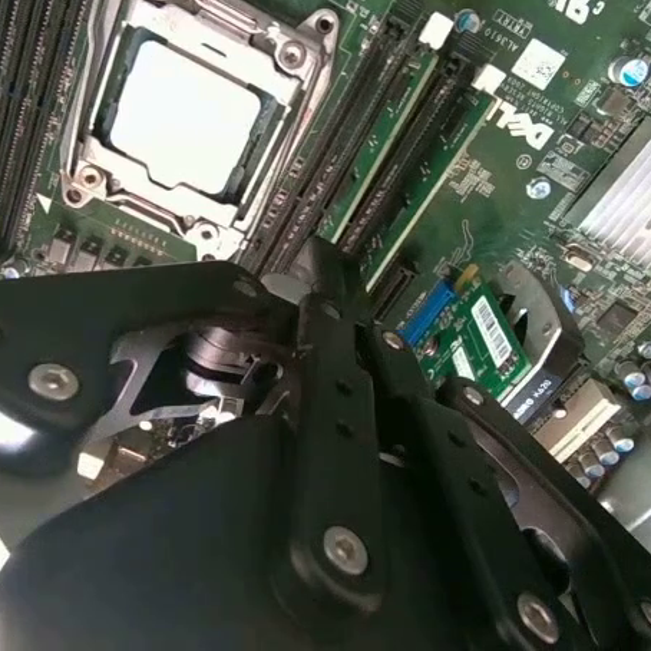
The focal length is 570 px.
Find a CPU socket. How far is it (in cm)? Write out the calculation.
Position in the image: (201, 95)
Opposite edges: (81, 81), (298, 143)
Apparent span = √((298 - 81)² + (143 - 81)²) = 226 px
Real span ≈ 7.6 cm
Distance = focal length · real span / apparent span = 570 · 7.6 / 226 = 19.2 cm
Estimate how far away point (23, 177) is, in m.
0.21
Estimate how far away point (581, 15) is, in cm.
17.4
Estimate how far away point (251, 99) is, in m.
0.19
